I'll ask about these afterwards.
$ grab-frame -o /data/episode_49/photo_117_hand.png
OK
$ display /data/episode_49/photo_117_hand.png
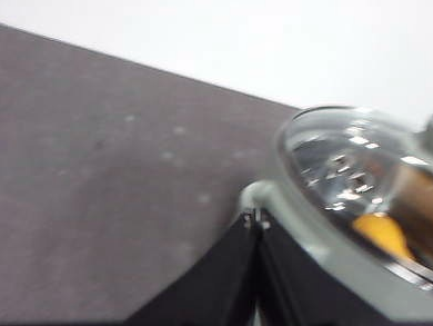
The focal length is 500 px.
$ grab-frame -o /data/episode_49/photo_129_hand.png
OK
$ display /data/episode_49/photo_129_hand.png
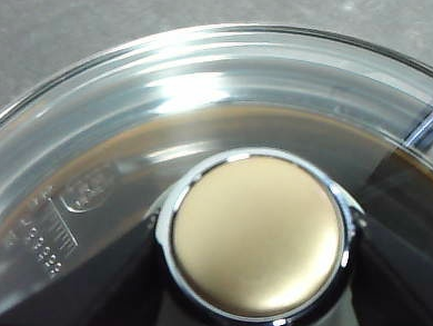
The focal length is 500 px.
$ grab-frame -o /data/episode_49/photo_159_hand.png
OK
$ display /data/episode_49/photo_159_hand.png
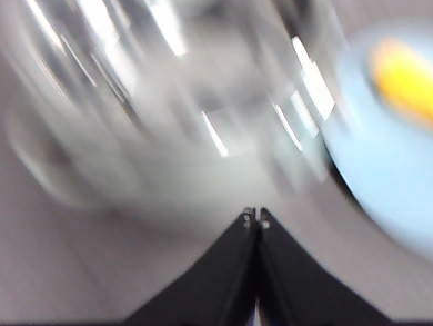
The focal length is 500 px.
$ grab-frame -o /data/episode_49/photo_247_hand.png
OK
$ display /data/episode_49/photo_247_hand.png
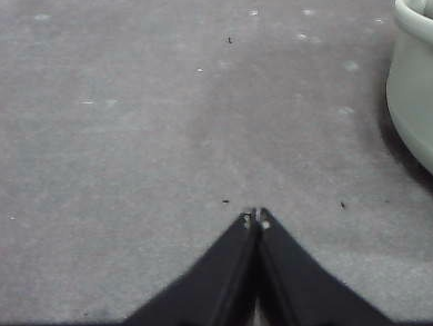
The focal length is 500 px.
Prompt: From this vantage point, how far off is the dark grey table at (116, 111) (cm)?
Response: about 40.4 cm

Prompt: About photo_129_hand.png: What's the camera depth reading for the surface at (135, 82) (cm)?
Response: about 19.0 cm

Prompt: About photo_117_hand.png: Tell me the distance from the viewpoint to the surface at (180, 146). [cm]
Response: about 62.1 cm

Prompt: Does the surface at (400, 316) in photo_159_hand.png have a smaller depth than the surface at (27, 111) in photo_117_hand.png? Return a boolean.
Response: true

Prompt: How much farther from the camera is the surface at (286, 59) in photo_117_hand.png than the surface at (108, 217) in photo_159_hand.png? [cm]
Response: 38.7 cm

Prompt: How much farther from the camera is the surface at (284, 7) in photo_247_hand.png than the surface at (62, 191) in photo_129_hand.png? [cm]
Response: 40.1 cm

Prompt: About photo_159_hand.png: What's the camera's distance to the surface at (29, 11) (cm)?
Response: about 38.0 cm

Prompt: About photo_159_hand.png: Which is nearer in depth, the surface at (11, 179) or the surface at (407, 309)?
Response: the surface at (407, 309)

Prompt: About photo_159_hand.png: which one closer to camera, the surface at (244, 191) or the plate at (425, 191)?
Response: the surface at (244, 191)

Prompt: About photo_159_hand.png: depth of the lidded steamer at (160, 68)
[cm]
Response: about 47.7 cm

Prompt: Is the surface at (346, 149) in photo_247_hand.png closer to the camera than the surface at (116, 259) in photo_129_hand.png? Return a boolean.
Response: false

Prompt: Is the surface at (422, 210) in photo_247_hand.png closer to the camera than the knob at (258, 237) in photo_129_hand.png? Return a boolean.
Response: false

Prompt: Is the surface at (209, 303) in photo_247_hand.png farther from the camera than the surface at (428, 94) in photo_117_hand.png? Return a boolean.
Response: false

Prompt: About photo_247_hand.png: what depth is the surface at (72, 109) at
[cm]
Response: about 40.9 cm

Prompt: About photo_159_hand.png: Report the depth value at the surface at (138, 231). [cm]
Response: about 44.4 cm

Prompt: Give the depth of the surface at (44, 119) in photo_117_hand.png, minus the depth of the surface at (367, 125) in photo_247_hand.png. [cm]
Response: 20.2 cm

